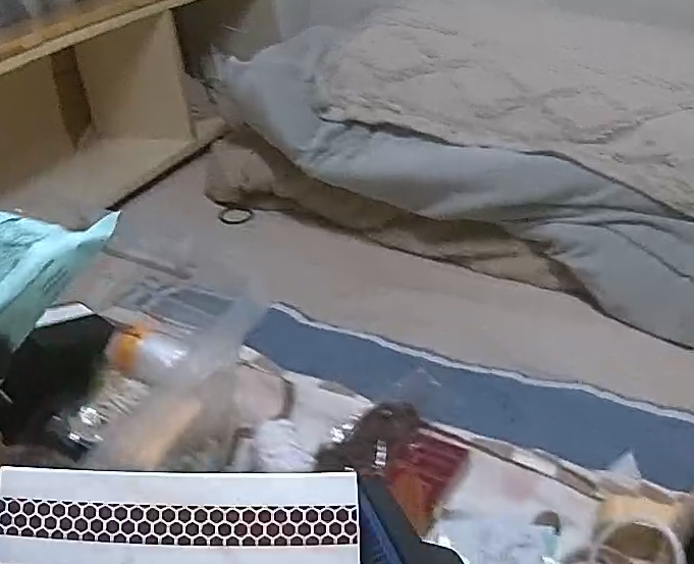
(1) What is the distance between the camera and point (146, 133)? I need it in inches. Answer in JSON.
Solution: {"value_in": 45.8}
(2) Which of point (462, 433) or point (272, 126) is the shorter distance from the camera? Answer in JSON.
Solution: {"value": "point (462, 433)"}
(3) How far does the camera sit from point (323, 302)? I need it in inches. Answer in JSON.
Solution: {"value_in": 29.8}
(4) Of point (513, 433) and point (428, 294), is the latter farther from the camera? Answer in JSON.
Solution: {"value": true}
